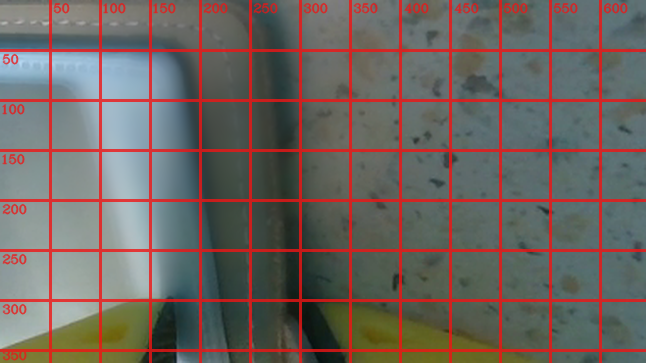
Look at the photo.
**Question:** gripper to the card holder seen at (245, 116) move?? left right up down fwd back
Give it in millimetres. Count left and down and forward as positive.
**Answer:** (+0, -33, +3)

